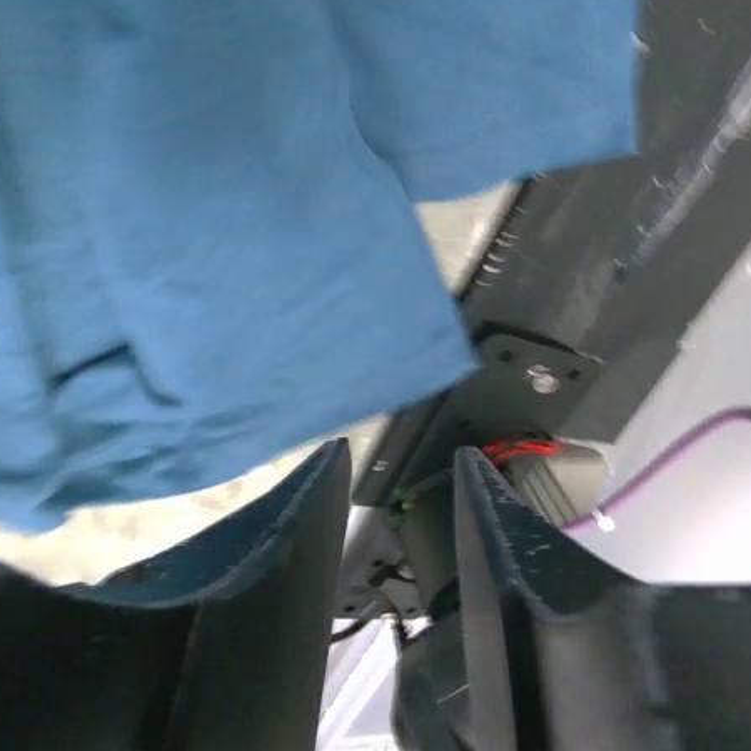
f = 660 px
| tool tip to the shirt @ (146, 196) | 132 mm |
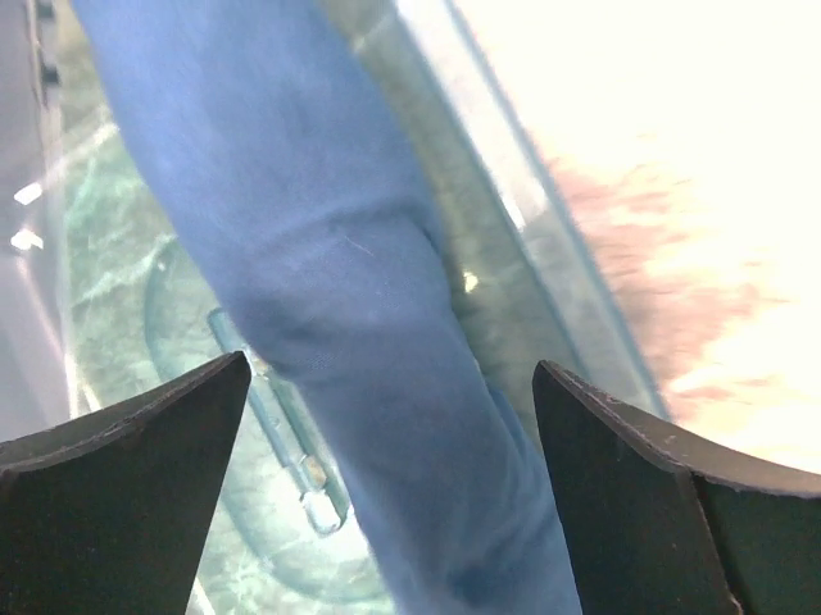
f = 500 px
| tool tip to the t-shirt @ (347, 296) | 25 mm |
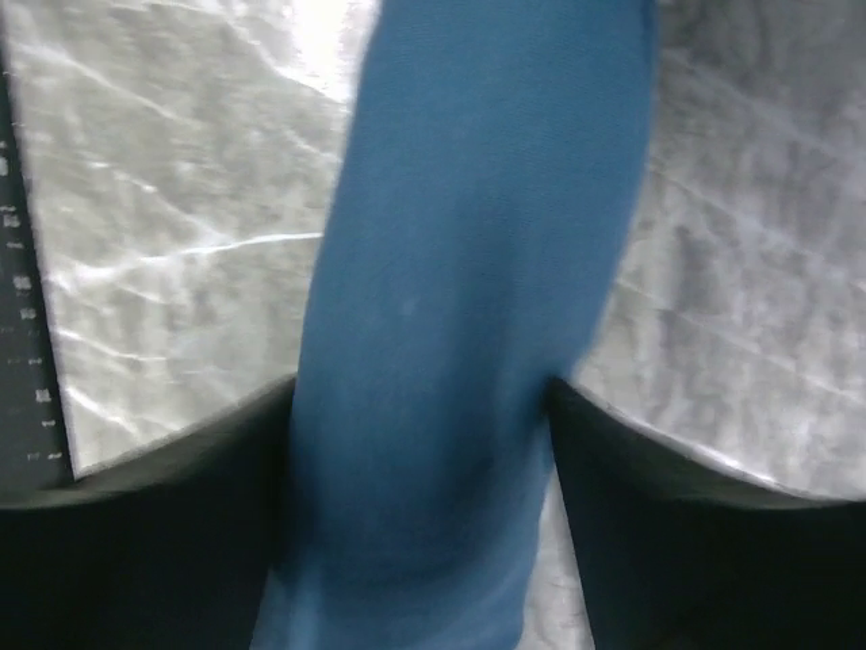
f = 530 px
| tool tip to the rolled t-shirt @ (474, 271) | 47 mm |
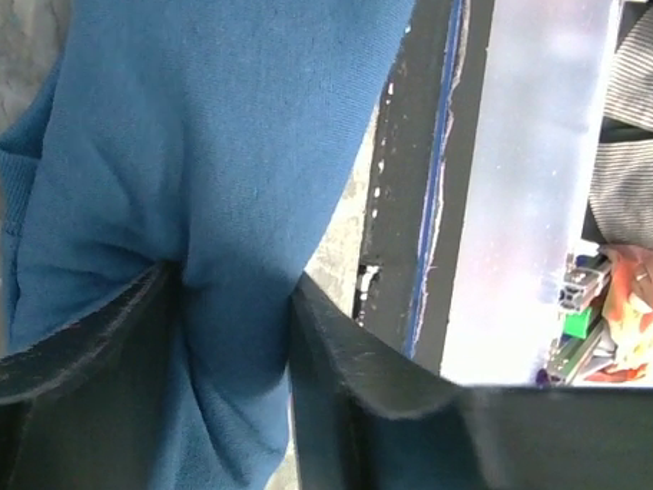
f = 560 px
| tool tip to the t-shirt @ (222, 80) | 55 mm |
